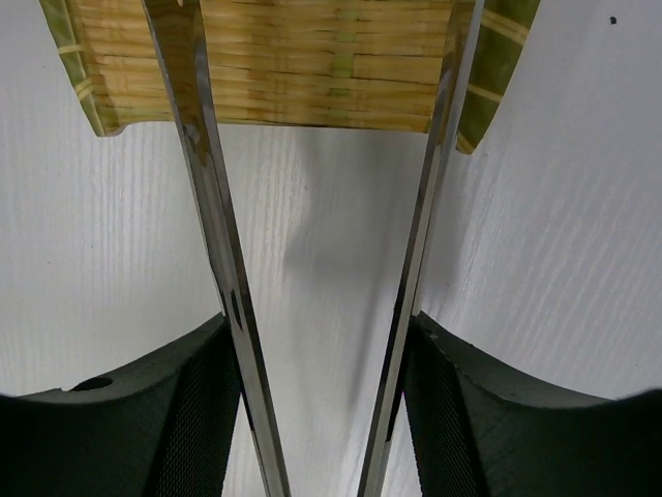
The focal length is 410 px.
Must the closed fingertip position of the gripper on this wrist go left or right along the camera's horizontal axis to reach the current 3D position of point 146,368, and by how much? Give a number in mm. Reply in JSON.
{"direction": "left", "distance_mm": 35}

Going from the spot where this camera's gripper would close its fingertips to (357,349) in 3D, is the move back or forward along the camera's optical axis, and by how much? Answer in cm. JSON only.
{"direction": "forward", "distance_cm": 3.1}

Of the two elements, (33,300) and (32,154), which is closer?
(32,154)

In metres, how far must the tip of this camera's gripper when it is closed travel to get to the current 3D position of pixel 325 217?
0.036

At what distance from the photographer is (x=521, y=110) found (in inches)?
5.54

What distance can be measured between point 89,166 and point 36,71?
4.0cm

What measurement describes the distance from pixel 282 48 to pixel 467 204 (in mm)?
85

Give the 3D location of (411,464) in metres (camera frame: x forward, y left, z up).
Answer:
(0.197, -0.039, -0.104)

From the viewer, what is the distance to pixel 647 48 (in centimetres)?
13.0

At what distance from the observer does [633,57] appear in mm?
131

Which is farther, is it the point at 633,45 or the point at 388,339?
the point at 388,339

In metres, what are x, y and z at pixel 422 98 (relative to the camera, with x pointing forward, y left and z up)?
(0.119, -0.027, 0.045)

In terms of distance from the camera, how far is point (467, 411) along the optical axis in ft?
0.244

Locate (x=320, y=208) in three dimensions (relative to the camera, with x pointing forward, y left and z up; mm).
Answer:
(162, 4, 17)

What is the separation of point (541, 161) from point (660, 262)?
0.061 metres

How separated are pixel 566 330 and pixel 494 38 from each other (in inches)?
4.64

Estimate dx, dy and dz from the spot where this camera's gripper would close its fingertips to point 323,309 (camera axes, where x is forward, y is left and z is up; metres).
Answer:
(0.027, 0.000, -0.005)

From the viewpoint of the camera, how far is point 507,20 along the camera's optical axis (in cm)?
10.5

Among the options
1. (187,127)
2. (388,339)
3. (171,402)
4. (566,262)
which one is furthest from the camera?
(388,339)

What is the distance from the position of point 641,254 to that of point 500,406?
0.427ft

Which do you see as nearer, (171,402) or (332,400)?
(171,402)

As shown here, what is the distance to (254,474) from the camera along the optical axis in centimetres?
21.3

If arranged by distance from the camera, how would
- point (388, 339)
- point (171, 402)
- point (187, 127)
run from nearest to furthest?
1. point (171, 402)
2. point (187, 127)
3. point (388, 339)

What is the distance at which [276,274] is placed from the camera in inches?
6.84

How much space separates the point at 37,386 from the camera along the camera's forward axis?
0.700 feet

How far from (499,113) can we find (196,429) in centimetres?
13.6

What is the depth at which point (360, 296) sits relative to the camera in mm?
172
